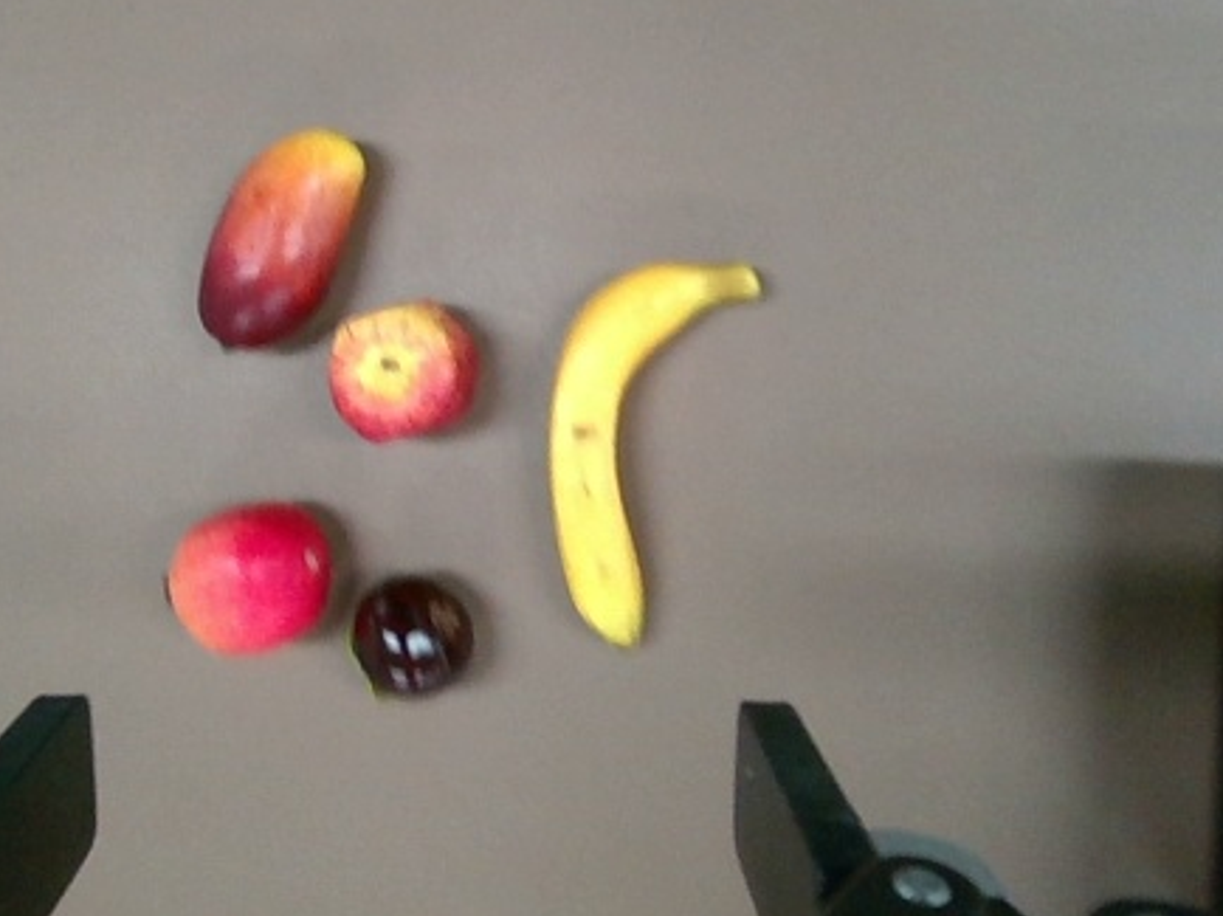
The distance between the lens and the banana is 515 millimeters.
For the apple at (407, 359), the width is 71 millimeters.
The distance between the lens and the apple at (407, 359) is 509 millimeters.
